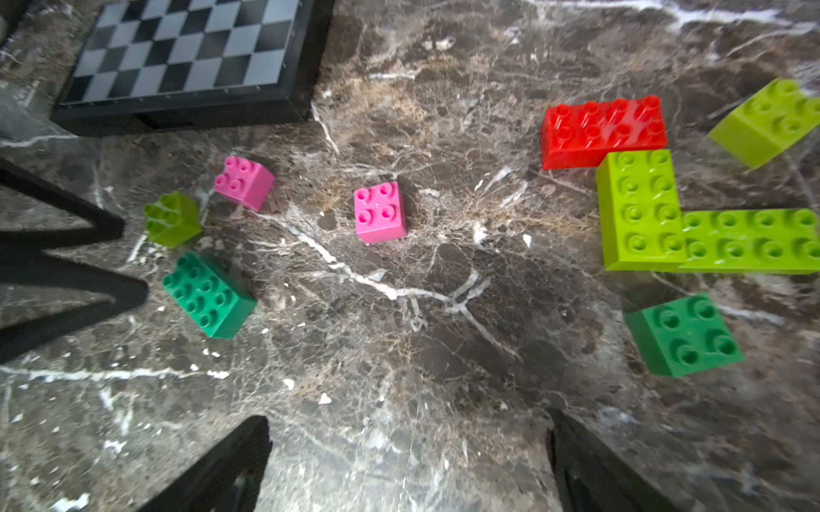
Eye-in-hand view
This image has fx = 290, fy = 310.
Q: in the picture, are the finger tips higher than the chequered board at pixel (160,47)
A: No.
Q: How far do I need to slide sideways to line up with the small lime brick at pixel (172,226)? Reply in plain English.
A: The left/right gap between the gripper fingers and the small lime brick at pixel (172,226) measures 19.0 centimetres to the left.
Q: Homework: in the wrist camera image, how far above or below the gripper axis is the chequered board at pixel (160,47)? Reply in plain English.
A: In the wrist camera image, the vertical offset of the chequered board from the gripper's pointing line is 13.9 centimetres up.
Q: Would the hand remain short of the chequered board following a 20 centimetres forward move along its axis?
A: Yes.
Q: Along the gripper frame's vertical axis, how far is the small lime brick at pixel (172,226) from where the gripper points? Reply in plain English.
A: In the gripper frame, the vertical correction needed to align with the small lime brick at pixel (172,226) is 1.0 centimetres up.
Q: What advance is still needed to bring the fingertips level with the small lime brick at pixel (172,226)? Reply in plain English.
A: The approach depth from the fingertips to the small lime brick at pixel (172,226) is about 15.4 centimetres.
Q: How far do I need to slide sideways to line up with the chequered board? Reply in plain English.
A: With respect to the gripper tips, the lateral displacement of the chequered board is 24.2 centimetres to the left.
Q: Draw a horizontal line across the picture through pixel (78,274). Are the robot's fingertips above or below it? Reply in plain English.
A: The robot's fingertips appear below pixel (78,274) in the picture.
